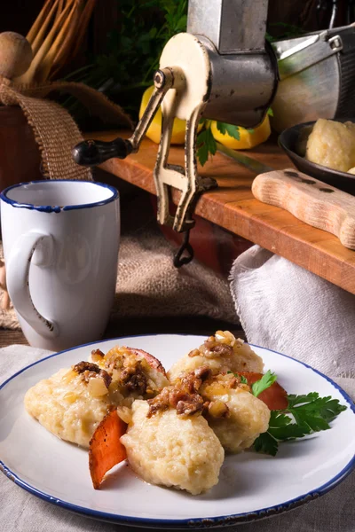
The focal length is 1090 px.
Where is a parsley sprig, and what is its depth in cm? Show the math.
Position in the image: (298, 420)
Edges: (254, 445), (336, 399)
Apparent size = sqrt((336 - 254)^2 + (445 - 399)^2) = 94 px
True size: about 5.8 cm
Depth = focal length * true size / apparent size = 1090 * 5.8 / 94 = 67.3 cm
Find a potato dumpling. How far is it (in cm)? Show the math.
Position in the image: (94, 392)
Edges: (34, 417), (158, 362)
Apparent size = sqrt((158 - 34)^2 + (417 - 362)^2) = 136 px
True size: about 8.4 cm
Depth = focal length * true size / apparent size = 1090 * 8.4 / 136 = 67.3 cm
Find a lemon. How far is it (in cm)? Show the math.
Position in the image: (244, 136)
Edges: (215, 138), (270, 133)
Apparent size = sqrt((270 - 215)^2 + (138 - 133)^2) = 55 px
True size: about 5.6 cm
Depth = focal length * true size / apparent size = 1090 * 5.6 / 55 = 111.0 cm
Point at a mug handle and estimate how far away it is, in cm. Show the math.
Position in the image: (23, 280)
Edges: (27, 232), (38, 333)
Apparent size = sqrt((38 - 27)^2 + (333 - 232)^2) = 102 px
True size: about 7.8 cm
Depth = focal length * true size / apparent size = 1090 * 7.8 / 102 = 83.4 cm
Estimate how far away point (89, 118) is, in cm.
124.3
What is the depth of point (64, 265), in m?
0.86
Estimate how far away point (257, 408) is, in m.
0.65
